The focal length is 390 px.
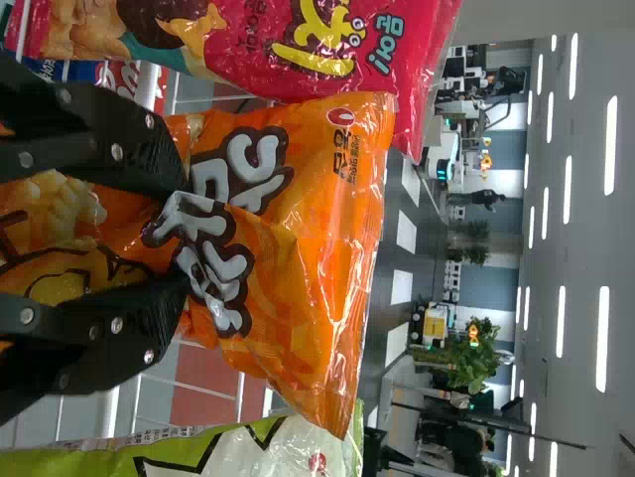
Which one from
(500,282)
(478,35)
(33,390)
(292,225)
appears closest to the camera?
(33,390)

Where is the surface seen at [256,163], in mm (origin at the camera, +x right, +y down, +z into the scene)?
(-26, -29, 156)

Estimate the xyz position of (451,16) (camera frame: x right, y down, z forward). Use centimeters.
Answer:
(7.3, -12.3, 21.7)

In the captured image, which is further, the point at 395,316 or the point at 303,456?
the point at 395,316

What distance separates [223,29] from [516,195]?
24.666 ft

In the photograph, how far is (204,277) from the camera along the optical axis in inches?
5.95

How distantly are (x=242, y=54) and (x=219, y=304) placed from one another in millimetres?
125

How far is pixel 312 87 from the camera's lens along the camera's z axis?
0.643 feet

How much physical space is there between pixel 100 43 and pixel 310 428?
231mm

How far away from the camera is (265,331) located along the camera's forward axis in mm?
147

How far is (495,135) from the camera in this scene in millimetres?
7074

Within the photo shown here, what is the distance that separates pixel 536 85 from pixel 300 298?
25.344ft

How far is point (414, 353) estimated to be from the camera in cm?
601.7

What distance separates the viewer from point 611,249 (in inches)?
160.45

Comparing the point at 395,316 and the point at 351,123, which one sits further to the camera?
the point at 395,316

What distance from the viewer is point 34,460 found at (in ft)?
0.570

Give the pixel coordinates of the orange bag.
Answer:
(307, 258)

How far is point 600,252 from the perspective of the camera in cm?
432.8
